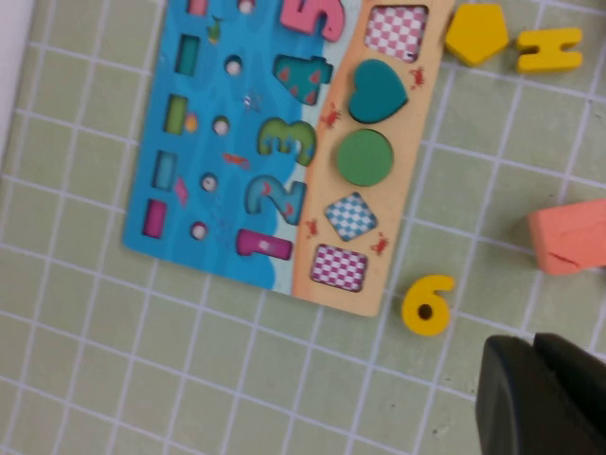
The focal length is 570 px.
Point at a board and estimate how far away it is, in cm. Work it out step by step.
Location: (280, 142)
Opposite edges: (149, 100), (414, 159)
Span in the image = √((414 − 149)² + (159 − 100)²) = 271 px
Actual span ≈ 18.1 cm
Depth = focal length × actual span ÷ span in the image = 570 × 18.1 ÷ 271 = 38.1 cm
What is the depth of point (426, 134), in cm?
35.5
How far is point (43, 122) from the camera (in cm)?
41.3
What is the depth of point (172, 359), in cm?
39.3
